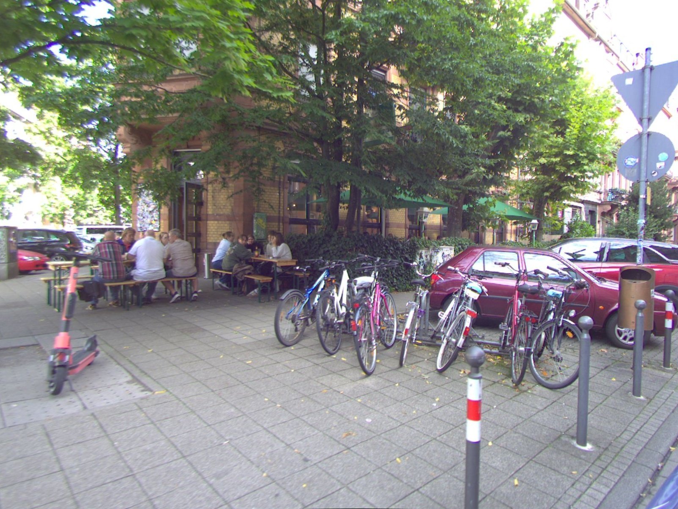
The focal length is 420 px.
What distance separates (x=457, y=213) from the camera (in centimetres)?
1410

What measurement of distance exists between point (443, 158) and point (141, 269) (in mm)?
5869

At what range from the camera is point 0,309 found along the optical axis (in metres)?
7.22

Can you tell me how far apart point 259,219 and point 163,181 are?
404 centimetres

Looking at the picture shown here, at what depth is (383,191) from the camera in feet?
29.3

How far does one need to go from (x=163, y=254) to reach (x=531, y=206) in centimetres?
1680

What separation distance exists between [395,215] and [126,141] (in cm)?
937

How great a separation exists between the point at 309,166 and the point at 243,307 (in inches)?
105

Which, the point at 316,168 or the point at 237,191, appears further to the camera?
the point at 237,191

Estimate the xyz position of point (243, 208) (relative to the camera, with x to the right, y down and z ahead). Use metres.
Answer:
(-2.71, -1.28, 12.13)

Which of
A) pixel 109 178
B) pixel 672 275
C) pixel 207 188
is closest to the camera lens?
pixel 672 275

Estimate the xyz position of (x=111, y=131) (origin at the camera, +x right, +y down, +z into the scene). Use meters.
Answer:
(-3.69, -1.92, 7.01)

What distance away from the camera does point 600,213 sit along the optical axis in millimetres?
31410

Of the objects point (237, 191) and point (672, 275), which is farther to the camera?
point (237, 191)

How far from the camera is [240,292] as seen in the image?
9.14 m

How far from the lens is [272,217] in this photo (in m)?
12.7

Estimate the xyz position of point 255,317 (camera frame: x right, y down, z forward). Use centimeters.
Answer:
(-133, 96, 681)

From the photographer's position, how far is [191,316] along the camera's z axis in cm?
672

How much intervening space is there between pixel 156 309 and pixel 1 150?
1203cm

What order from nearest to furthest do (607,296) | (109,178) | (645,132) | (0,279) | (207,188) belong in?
(645,132)
(607,296)
(207,188)
(0,279)
(109,178)

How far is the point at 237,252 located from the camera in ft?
30.3

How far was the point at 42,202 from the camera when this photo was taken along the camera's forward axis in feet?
169

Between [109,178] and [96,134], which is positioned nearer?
[96,134]
